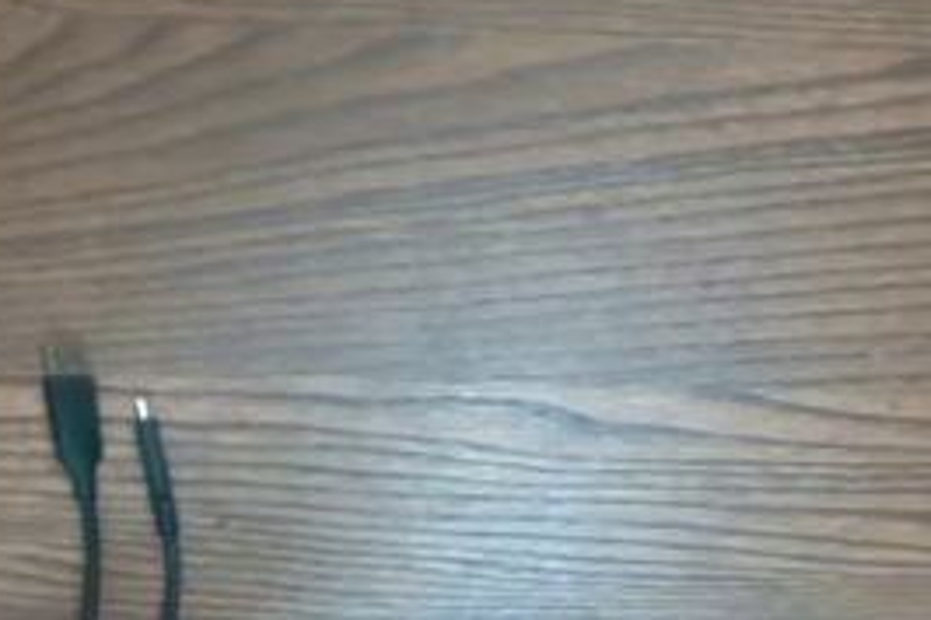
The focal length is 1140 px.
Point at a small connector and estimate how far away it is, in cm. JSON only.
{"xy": [68, 383], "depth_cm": 34.5}
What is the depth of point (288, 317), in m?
0.358
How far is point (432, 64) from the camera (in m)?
0.381
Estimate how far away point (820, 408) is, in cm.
36.7
